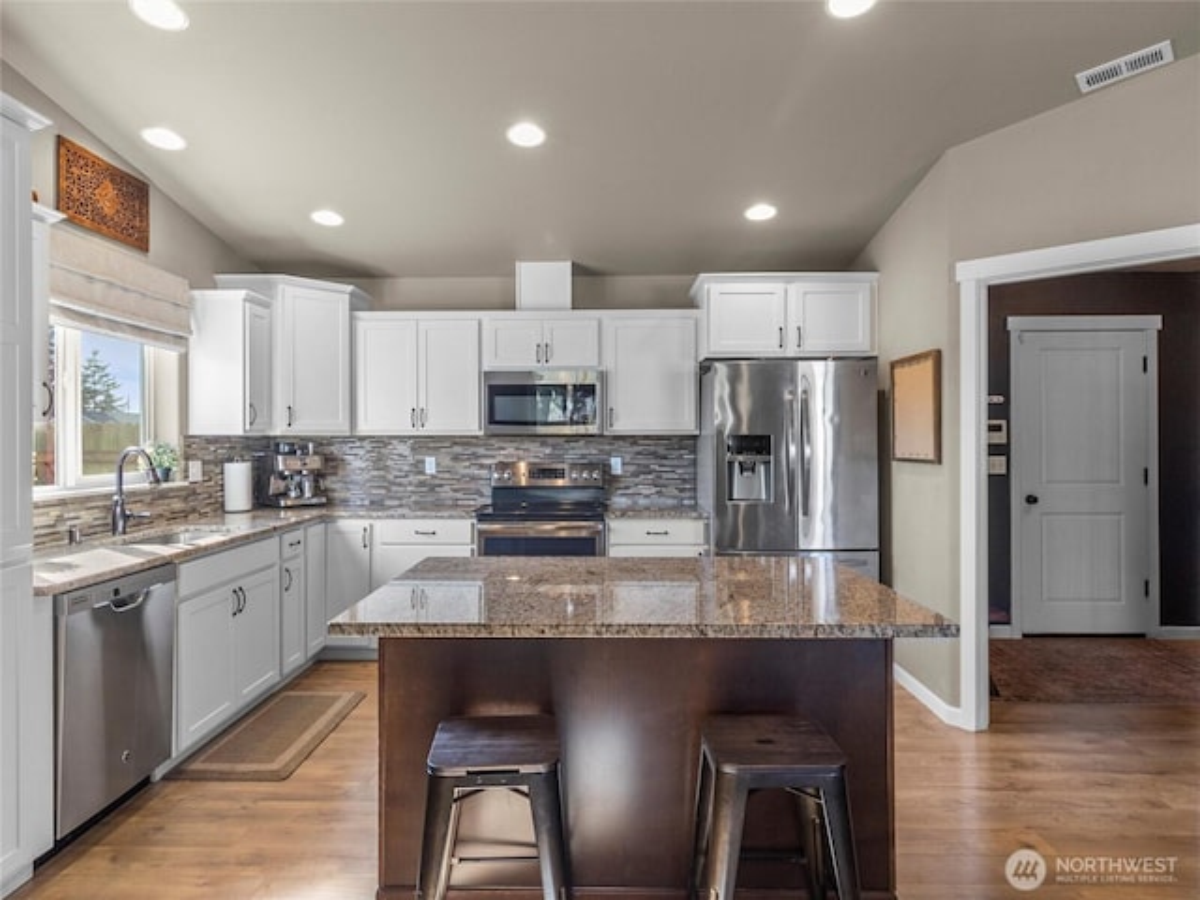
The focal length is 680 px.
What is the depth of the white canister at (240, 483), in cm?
392.8
